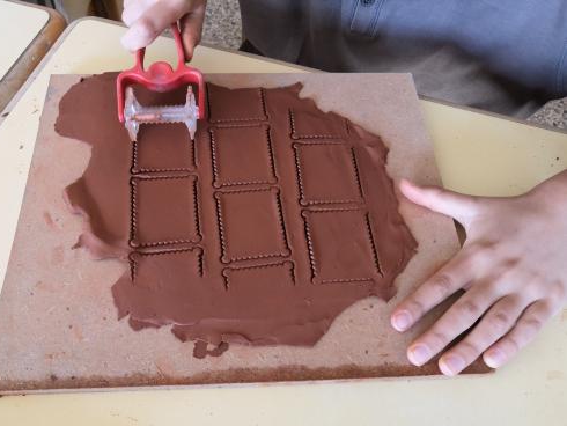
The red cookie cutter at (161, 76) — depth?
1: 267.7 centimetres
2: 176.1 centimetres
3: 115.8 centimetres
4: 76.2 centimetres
4
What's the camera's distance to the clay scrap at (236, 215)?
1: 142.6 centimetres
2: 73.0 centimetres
2
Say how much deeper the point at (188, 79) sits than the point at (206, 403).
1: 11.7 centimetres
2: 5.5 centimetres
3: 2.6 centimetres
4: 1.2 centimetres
1
